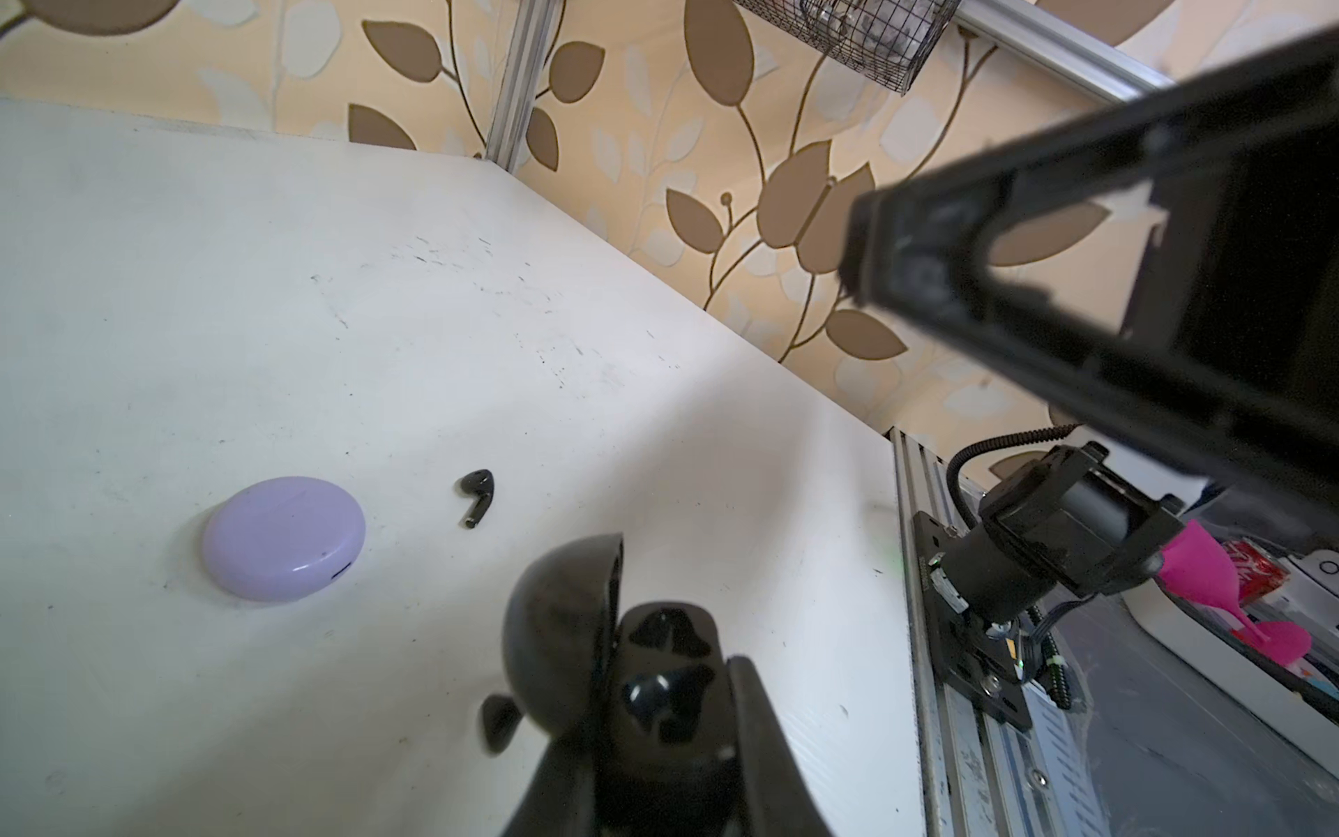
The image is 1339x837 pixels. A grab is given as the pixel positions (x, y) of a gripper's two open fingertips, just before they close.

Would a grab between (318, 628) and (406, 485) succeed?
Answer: No

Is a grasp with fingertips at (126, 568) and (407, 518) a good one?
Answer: Yes

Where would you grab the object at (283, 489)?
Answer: [[160, 561], [392, 538]]

